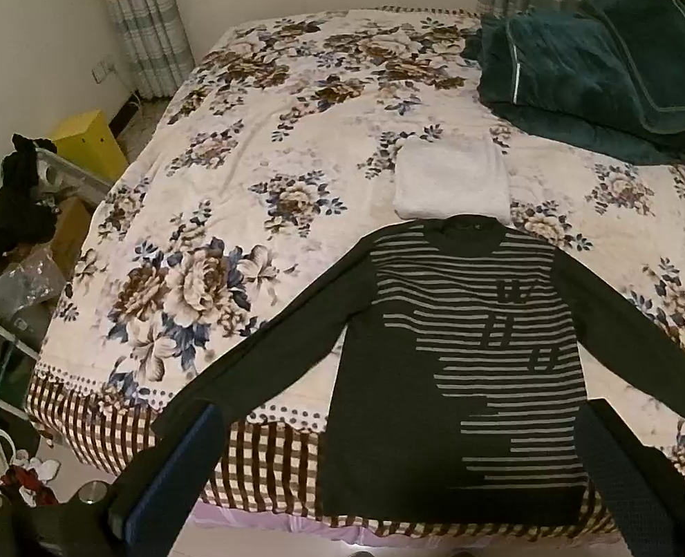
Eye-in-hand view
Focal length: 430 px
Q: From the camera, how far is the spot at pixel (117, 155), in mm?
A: approx. 1679 mm
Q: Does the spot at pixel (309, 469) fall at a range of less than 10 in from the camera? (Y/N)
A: N
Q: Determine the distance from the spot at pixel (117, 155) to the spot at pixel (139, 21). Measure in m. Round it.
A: approx. 0.69 m
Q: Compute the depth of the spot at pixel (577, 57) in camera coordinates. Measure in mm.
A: approx. 911 mm
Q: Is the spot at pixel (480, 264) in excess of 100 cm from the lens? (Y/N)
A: N
